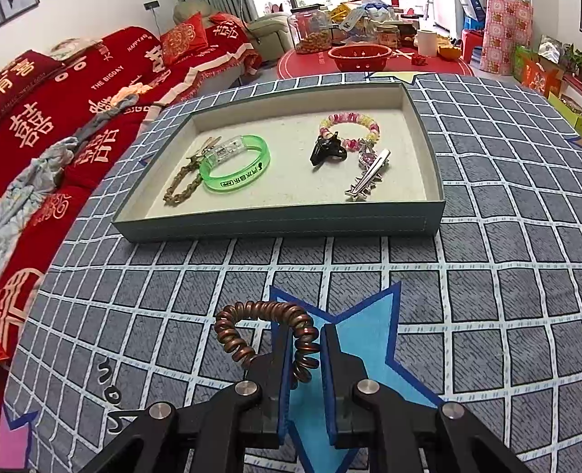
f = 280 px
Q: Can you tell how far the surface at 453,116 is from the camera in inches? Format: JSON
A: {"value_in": 11.0}
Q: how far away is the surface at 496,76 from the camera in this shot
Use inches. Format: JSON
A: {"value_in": 61.5}
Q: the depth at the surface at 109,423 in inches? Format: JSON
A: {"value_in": 5.8}
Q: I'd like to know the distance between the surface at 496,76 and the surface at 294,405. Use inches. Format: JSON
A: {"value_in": 103.8}
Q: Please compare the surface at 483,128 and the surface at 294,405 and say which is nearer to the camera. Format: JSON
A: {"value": "surface at 294,405"}
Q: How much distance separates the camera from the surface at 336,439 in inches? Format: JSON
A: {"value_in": 2.3}
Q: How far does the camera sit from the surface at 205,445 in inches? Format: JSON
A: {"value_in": 2.0}
